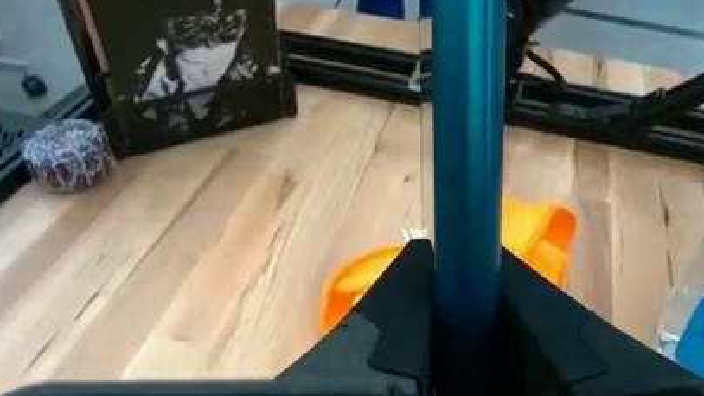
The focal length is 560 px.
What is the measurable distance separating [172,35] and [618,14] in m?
2.237

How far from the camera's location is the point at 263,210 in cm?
47.9

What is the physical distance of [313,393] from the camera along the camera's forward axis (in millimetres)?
35

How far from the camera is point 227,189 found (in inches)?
19.55

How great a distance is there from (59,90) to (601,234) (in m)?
1.803

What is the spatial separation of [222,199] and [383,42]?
29.9 centimetres

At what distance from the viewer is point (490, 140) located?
0.074 metres

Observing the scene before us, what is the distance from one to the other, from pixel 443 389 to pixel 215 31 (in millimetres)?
439

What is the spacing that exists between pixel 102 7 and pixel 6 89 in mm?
1666

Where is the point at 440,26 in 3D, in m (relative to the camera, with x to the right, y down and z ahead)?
(0.012, -0.022, 0.072)

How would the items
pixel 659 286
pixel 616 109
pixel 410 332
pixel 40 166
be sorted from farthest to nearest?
pixel 616 109 > pixel 40 166 > pixel 659 286 > pixel 410 332

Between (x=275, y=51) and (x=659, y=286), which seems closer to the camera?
(x=659, y=286)

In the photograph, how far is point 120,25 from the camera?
438mm

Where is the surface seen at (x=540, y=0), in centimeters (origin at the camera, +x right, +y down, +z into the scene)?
(16.0, -16.7, 45.3)

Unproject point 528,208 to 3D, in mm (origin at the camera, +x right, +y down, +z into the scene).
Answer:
(134, 8, 413)

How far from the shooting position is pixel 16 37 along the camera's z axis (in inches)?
81.17

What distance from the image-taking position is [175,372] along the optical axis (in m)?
0.376

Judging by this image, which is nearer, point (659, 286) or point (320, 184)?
point (659, 286)

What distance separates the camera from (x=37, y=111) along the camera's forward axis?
1.741m

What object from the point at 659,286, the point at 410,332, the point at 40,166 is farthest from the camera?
the point at 40,166

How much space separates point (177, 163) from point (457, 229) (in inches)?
18.80

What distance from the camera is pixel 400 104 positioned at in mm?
585

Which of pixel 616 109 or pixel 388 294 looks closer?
pixel 388 294
